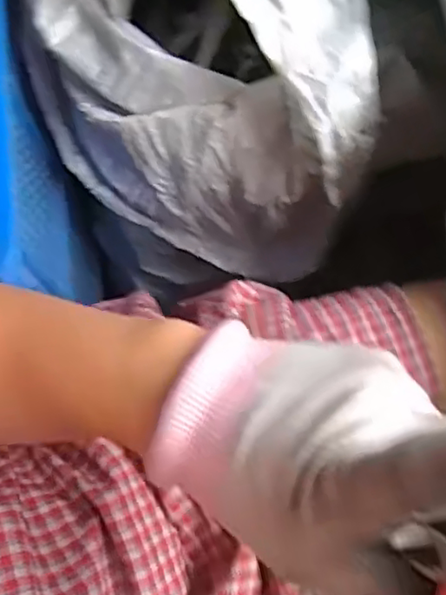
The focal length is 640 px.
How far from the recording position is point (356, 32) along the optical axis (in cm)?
41.4

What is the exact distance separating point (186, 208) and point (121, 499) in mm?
288

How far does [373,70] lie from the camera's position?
42.3cm

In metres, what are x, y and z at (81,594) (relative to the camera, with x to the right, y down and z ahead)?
(-0.068, 0.143, 0.322)

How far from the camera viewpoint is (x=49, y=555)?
0.333 m

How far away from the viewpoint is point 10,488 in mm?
337

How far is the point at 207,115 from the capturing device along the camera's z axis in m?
0.480

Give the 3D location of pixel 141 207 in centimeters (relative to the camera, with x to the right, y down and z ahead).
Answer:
(-7.4, -8.3, 58.9)

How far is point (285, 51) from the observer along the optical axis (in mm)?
405

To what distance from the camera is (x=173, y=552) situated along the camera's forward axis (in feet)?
1.204

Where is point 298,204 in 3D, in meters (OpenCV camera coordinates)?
(0.062, -0.076, 0.519)

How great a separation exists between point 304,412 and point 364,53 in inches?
12.11

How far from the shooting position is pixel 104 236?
665mm

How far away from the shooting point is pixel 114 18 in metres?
0.474
